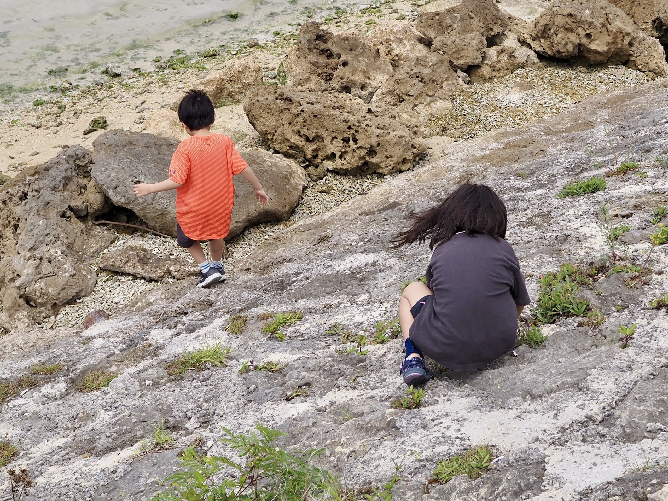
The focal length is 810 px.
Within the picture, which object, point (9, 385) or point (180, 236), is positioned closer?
point (9, 385)

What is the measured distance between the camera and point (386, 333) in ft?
17.0

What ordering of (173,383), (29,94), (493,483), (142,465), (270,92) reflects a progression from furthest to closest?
(29,94), (270,92), (173,383), (142,465), (493,483)

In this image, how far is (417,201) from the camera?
760cm

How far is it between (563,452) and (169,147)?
601 cm

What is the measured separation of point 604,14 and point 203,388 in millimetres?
7901

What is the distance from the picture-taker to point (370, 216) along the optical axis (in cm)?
761

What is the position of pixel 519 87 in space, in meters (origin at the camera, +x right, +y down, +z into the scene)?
(2.42, -2.13, 10.37)

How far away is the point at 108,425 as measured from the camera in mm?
4827

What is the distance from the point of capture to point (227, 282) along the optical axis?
690cm

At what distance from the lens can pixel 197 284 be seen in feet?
23.1

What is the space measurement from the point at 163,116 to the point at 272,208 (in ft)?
8.36

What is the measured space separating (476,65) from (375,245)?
4.79 metres

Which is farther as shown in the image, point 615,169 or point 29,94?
point 29,94

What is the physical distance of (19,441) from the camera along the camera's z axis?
4.96 m

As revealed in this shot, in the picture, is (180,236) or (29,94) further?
(29,94)

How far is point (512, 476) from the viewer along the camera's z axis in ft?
11.5

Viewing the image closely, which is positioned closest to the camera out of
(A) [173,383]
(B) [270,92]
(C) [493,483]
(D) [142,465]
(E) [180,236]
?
(C) [493,483]

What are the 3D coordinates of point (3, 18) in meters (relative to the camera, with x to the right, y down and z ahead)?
(-5.91, -4.17, 14.67)

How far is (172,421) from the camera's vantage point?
4680 mm

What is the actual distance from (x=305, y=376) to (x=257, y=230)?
3620 millimetres

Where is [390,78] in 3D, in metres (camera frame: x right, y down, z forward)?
(0.71, -2.17, 10.12)

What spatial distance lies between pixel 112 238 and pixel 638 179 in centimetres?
499
